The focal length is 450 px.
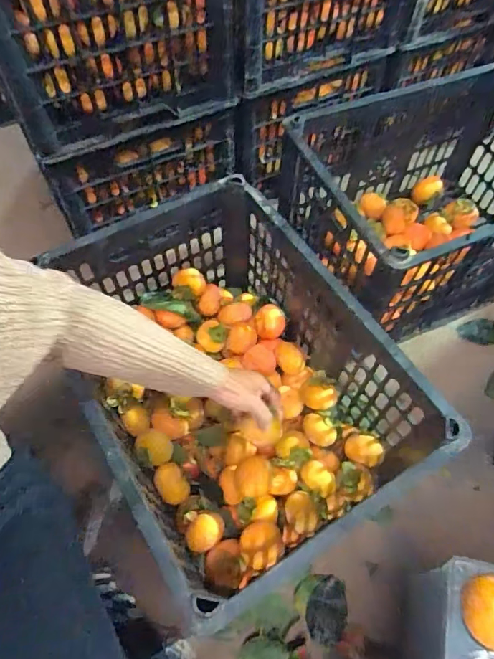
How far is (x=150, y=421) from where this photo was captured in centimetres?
66.8

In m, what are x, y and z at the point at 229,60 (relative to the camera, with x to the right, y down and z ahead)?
(-0.028, -0.441, 0.742)

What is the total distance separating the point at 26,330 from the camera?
319mm

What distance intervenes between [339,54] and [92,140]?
1.600ft

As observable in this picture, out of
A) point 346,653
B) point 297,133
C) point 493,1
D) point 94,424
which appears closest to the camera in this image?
point 94,424

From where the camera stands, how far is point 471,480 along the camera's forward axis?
74.4 cm

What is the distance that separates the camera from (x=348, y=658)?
0.605 meters

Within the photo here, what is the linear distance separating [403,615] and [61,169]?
33.78 inches

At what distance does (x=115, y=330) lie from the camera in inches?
17.83

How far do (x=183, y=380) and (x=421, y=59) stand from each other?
909 millimetres

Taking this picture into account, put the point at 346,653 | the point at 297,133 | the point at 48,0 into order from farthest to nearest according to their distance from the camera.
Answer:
the point at 297,133 > the point at 346,653 > the point at 48,0

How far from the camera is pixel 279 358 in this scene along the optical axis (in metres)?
0.740

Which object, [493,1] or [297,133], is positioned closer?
[297,133]

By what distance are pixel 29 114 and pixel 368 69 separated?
0.664 metres

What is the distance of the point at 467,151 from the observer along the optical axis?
0.988 meters

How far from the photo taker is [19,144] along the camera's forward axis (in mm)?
1196

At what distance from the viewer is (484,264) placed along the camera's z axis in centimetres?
77.8

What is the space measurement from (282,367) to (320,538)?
1.122 feet

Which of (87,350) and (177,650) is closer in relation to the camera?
(87,350)

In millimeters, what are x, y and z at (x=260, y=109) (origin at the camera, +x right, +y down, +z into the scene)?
(27, -411, 841)

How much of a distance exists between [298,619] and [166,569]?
1.036 feet

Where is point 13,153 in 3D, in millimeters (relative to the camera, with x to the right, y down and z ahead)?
(-611, -460, 1197)

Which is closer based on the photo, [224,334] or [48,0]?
[48,0]
